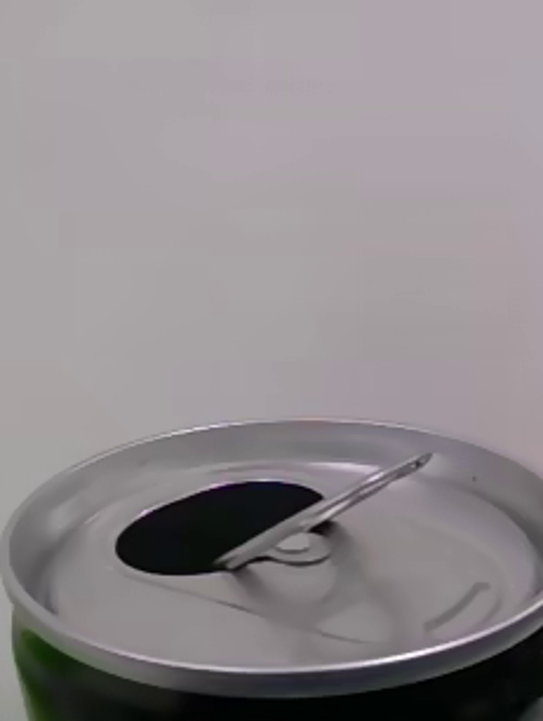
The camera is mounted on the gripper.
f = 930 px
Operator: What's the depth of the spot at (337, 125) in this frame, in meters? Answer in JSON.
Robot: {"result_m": 0.416}
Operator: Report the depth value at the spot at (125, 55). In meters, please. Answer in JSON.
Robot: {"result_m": 0.364}
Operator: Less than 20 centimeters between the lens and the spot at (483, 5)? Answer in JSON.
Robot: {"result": false}
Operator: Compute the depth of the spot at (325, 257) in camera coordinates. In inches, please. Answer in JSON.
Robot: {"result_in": 16.6}
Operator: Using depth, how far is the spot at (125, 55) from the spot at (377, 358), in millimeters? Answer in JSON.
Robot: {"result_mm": 171}
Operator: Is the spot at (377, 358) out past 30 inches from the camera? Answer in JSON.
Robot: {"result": false}
